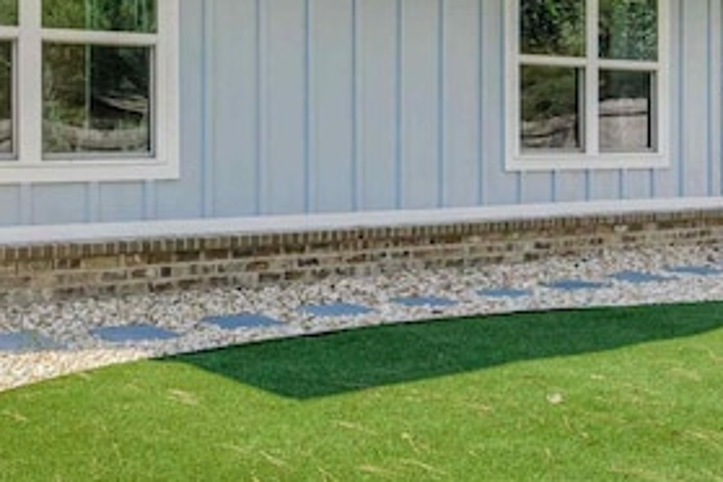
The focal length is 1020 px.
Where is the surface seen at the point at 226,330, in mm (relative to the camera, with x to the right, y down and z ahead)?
(-702, 461, 5311)

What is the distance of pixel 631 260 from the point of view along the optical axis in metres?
8.31

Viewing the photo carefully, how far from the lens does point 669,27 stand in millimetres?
9063

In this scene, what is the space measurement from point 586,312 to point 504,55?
2619 millimetres

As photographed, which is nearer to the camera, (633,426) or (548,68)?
(633,426)

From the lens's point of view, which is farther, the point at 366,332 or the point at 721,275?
the point at 721,275

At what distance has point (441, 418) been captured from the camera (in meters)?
3.78

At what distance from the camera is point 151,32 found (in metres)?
6.15

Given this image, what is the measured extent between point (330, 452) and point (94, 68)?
11.4ft

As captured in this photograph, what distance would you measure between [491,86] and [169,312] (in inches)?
134

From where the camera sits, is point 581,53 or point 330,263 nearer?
point 330,263

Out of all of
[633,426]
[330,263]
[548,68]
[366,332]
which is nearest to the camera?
[633,426]

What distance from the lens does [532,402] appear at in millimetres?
4061

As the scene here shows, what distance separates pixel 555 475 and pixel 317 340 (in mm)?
2013

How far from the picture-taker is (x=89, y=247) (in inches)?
233

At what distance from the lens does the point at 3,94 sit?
5620mm

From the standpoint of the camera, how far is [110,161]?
605 cm

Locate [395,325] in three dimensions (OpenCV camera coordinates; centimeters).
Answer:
(16, 43, 552)

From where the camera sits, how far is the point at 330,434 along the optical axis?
11.6ft

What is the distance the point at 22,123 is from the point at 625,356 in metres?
3.42

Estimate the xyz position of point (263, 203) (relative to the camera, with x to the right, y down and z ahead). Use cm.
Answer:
(-65, -25, 675)

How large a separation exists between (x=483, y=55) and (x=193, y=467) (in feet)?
17.5

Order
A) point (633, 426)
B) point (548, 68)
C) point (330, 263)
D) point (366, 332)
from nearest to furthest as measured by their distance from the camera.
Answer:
1. point (633, 426)
2. point (366, 332)
3. point (330, 263)
4. point (548, 68)
